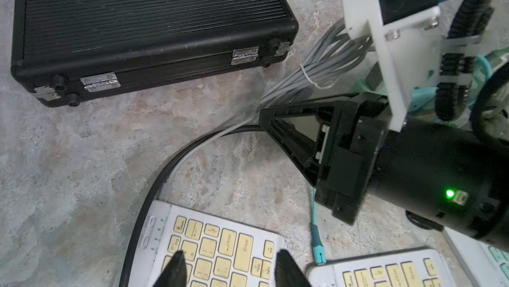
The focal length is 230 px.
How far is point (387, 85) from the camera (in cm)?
13.6
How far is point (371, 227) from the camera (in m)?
0.245
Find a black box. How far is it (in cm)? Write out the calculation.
Location: (145, 7)
Endpoints: (13, 21), (288, 6)
Apparent span = √((288 − 13)² + (21 − 6)²) = 275 px
Actual span ≈ 29.5 cm
Distance = focal length × actual span / apparent span = 230 × 29.5 / 275 = 24.7 cm
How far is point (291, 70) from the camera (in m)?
0.321
